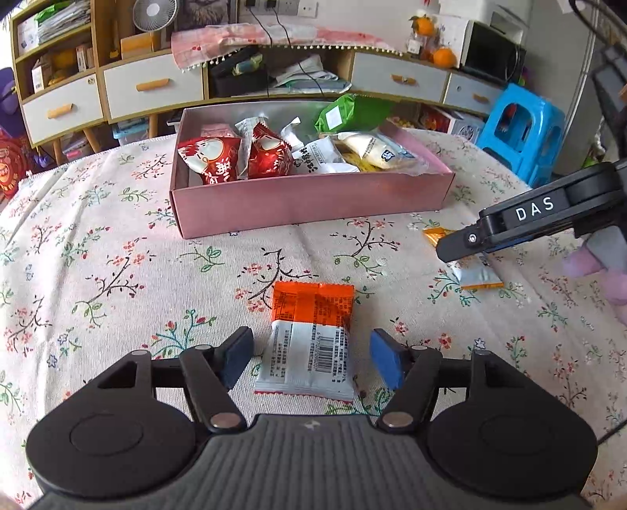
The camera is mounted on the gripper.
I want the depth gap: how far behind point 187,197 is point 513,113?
About 78.3 cm
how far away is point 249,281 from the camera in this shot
About 16.8 cm
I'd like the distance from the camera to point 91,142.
About 66.5 cm
